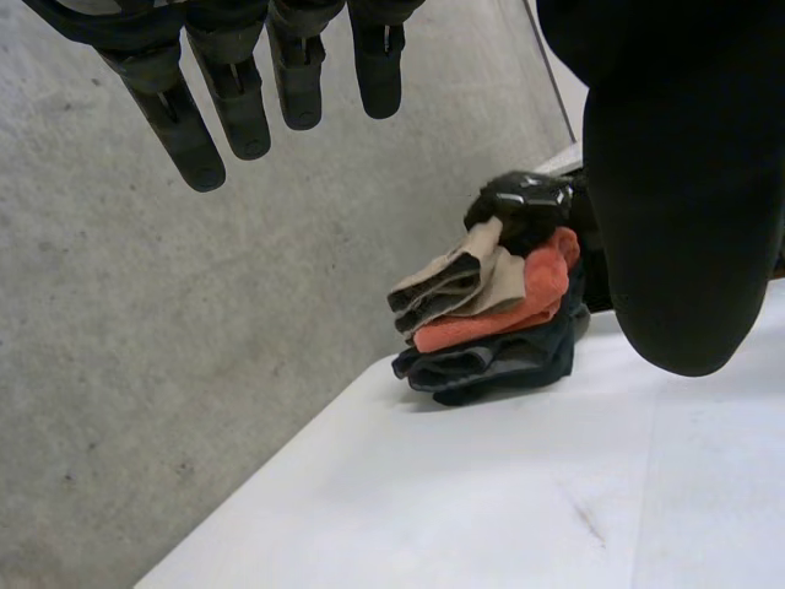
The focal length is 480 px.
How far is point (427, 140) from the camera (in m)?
1.337
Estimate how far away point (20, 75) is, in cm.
58.8
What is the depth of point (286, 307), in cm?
83.4
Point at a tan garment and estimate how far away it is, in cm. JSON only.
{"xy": [448, 282], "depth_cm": 57.4}
